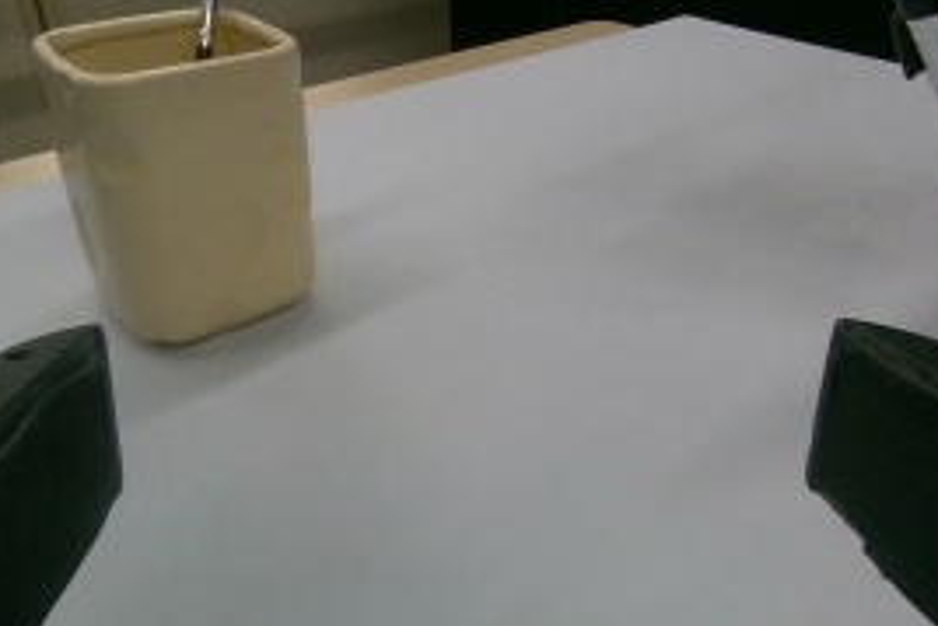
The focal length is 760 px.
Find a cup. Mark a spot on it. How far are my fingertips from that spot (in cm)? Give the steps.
Where the fingertips would meet: pixel (454, 354), depth ≈ 11.4 cm
Cup: pixel (180, 127), depth ≈ 25.2 cm
Forward = object depth − fingertip depth = 25.2 − 11.4 = 13.8 cm
Right of the fingertips ≈ -7.9 cm
Down from the fingertips ≈ -6.6 cm
Straight-line distance = √(forward² + right² + down²) = √(13.8² + (-7.9)² + (-6.6)²) = 17.2 cm
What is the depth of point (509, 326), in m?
0.31
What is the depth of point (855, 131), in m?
0.47
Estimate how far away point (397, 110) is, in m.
0.52
